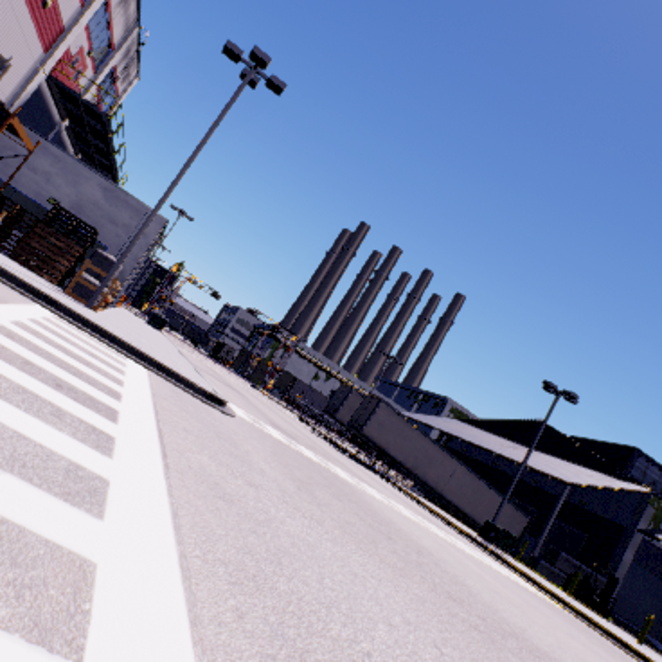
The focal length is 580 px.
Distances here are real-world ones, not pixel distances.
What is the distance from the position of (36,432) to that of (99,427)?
1.32m

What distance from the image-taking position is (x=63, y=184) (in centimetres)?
2465

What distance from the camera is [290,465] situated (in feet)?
41.4

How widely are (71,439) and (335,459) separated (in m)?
22.2

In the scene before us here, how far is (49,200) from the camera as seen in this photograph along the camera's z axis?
2432 cm

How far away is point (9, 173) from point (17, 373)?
22523mm

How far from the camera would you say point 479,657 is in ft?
19.8

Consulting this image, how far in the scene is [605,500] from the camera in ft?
133

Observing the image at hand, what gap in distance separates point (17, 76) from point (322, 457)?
1985cm

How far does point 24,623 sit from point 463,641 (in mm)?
5336

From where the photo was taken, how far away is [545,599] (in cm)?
2066

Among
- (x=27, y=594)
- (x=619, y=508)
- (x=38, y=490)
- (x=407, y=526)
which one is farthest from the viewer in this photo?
(x=619, y=508)

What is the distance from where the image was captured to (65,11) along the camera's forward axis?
23.0 meters

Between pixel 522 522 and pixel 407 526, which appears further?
pixel 522 522

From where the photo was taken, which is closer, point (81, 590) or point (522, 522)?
point (81, 590)

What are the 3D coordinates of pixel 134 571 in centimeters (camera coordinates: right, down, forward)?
(-103, 124, 305)

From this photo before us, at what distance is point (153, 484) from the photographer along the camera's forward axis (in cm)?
478

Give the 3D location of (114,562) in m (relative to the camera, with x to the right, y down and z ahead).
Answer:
(-1.12, 1.18, 3.01)

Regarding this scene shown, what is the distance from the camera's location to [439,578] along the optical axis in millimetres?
9804

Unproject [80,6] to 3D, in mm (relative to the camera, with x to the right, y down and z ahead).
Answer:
(-11040, -14291, 23943)

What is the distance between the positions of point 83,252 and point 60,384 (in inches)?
760

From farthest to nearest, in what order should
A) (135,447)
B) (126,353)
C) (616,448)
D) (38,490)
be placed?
(616,448) → (126,353) → (135,447) → (38,490)

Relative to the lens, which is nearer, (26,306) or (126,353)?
(26,306)
